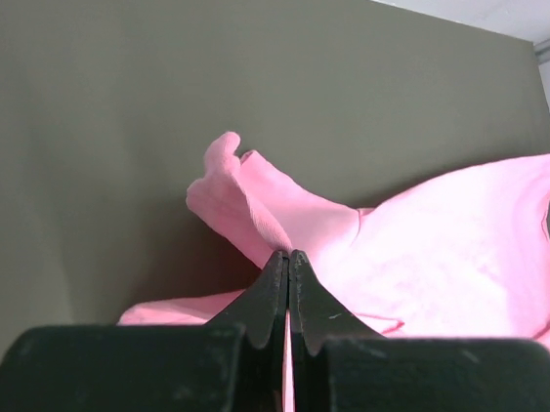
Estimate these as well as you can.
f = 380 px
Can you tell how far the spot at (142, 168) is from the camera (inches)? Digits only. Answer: 9.6
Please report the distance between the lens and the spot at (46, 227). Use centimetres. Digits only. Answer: 20.9
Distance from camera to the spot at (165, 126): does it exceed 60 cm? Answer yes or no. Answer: No
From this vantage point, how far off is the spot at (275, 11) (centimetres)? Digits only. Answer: 32.6
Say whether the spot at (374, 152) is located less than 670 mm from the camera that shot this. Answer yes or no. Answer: Yes
